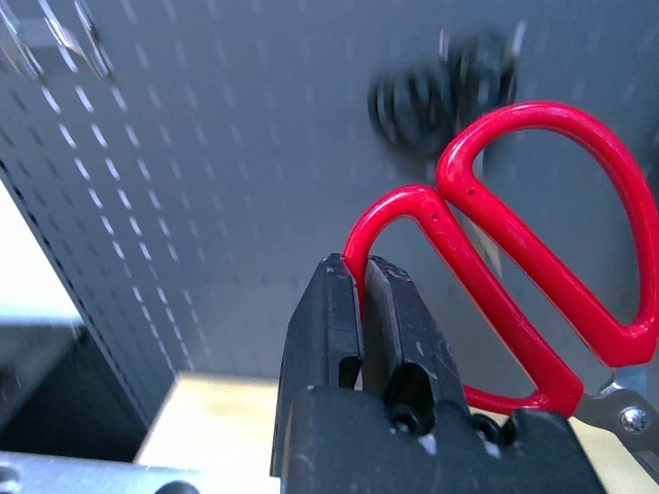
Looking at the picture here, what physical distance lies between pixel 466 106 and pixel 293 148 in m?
0.105

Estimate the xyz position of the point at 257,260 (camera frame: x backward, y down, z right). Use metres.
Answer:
(-0.311, 0.007, -0.052)

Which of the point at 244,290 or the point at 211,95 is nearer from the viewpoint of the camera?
the point at 211,95

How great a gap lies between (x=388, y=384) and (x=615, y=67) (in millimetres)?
218

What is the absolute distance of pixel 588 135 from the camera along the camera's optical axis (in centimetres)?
10.1

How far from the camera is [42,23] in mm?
224

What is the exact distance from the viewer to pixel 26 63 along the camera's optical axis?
240 mm

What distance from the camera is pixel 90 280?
0.348 m

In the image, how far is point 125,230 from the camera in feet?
1.013

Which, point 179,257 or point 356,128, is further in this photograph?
point 179,257

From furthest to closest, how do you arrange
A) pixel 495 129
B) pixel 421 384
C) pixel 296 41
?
pixel 296 41, pixel 495 129, pixel 421 384

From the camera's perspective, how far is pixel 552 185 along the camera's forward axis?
0.801 ft

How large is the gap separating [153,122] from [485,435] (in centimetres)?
25.6

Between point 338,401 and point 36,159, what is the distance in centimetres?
31.0

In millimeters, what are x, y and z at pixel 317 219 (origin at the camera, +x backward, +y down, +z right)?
(-281, -22, -6)

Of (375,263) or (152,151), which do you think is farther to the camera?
(152,151)

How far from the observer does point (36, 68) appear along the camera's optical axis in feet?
0.790

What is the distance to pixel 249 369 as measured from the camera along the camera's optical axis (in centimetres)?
39.5

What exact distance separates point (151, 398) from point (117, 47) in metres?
0.365

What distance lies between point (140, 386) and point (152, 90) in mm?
327

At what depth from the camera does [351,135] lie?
9.53 inches

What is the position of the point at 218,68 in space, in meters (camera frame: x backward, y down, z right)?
(-0.228, -0.103, -0.061)

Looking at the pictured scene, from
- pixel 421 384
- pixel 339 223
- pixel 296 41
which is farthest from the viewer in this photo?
pixel 339 223
